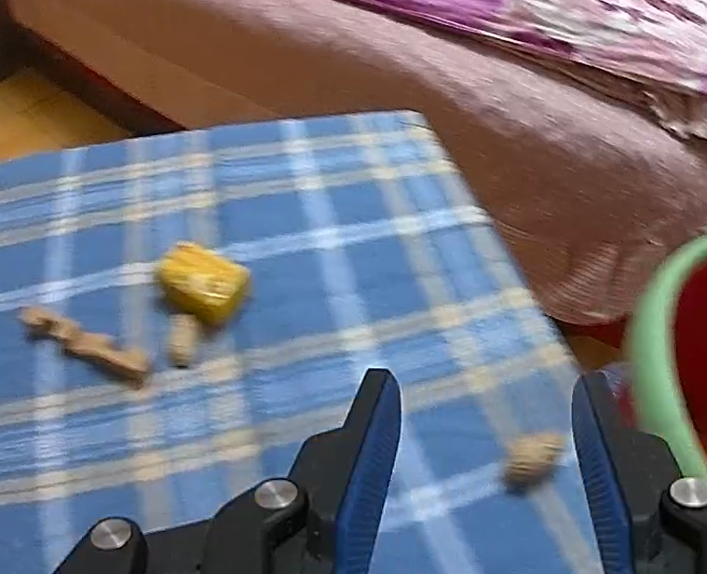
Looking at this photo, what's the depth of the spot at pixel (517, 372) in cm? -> Close to 26.1 cm.
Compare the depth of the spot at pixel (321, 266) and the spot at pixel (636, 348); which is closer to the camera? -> Looks like the spot at pixel (636, 348).
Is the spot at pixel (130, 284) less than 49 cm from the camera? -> yes
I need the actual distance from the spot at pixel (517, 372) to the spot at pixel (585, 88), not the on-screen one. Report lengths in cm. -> It comes to 49.7 cm.
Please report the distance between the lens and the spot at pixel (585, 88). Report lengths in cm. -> 61.9 cm or so.
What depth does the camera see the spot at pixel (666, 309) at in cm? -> Maybe 24.7 cm.
